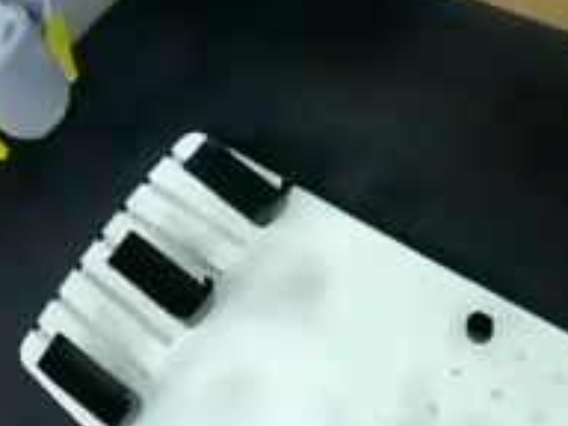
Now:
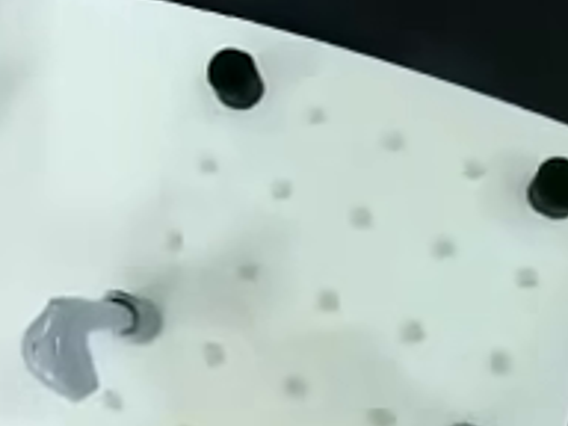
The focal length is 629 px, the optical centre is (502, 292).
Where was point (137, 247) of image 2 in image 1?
[410, 407]
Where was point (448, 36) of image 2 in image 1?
out of view
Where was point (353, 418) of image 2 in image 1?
out of view
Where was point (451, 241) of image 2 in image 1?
out of view
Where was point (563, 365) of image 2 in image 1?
out of view
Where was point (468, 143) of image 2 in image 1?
out of view
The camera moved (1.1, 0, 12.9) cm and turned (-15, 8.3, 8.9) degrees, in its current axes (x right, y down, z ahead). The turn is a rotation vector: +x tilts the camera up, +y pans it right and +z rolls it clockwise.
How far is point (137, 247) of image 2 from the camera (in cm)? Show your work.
Same point in image 1: (410, 407)
Lens distortion: too large to triangulate
Estimated depth: about 12.9 cm
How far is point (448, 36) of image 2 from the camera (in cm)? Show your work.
Same point in image 1: out of view, so can't triangulate
Estimated depth: about 15.6 cm
